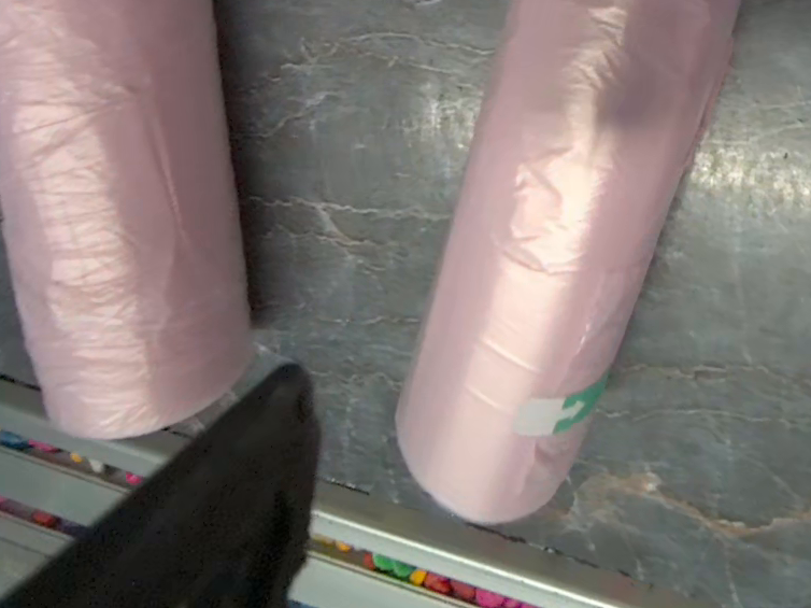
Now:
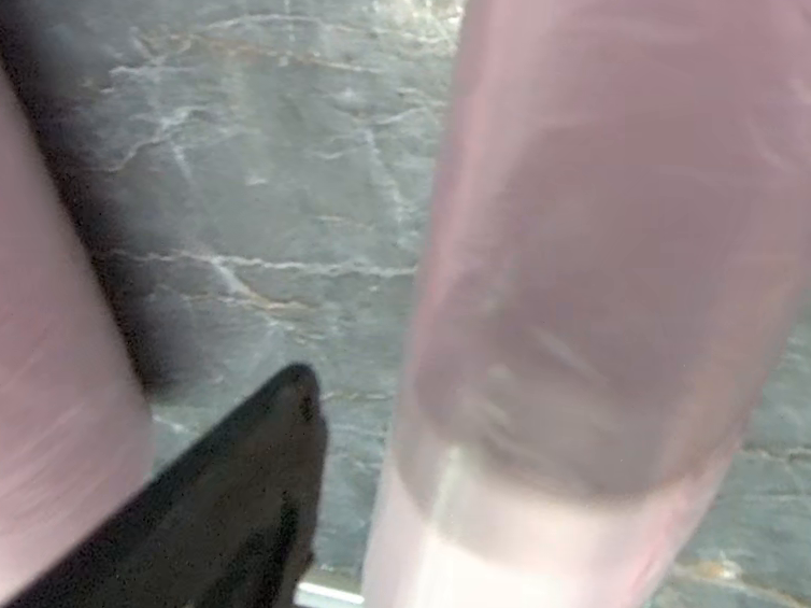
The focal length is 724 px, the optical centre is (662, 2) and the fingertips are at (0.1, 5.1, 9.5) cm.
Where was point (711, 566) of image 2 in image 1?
[638, 478]
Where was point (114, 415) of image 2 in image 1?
[236, 306]
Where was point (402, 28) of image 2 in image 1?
[467, 44]
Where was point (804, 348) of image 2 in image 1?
[702, 280]
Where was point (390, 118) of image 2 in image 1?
[451, 104]
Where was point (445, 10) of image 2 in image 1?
[494, 33]
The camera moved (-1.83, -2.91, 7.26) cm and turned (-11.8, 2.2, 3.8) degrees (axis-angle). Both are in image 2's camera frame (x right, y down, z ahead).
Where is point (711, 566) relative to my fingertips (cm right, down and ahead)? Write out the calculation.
Same point in image 1: (638, 478)
Lens distortion: small
Without the rotation = (638, 478) rotated by (11.8, -2.2, -3.8) degrees = (638, 289)
Disparity in y = 289 - 566 = -277 px
Pixels from centre = 289 - 2 = 287 px
Depth = (focal length · move down - pixels from centre · move ahead) / disparity = (724 · (-2.91) - 287 · 7.26) / (-277) = (-2106.84 - 2083.62) / (-277) = -4190.46 / (-277) = 15.1 cm
Right of the camera ≈ 1.0 cm
Down from the camera ≈ 11.0 cm
From the fingertips = (right, down, depth) - fingertips = (1.0, 11.0, 15.1) - (0.1, 5.1, 9.5) = (0.9, 5.9, 5.6) cm
Would closing now pinch that exact spot? no
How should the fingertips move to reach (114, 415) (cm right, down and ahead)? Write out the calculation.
Same point in image 1: (236, 306)
Lens distortion: small
Without the rotation = (236, 306) rotated by (11.8, -2.2, -3.8) degrees = (243, 174)
Disparity in y = 174 - 415 = -241 px
Pixels from centre = 174 - 2 = 172 px
Depth = (focal length · move down - pixels from centre · move ahead) / disparity = (724 · (-2.91) - 172 · 7.26) / (-241) = (-2106.84 - 1248.72) / (-241) = -3355.56 / (-241) = 13.9 cm
Right of the camera ≈ -10.6 cm
Down from the camera ≈ 7.4 cm
From the fingertips = (right, down, depth) - fingertips = (-10.6, 7.4, 13.9) - (0.1, 5.1, 9.5) = (-10.7, 2.3, 4.4) cm
Would closing now pinch that exact spot? no
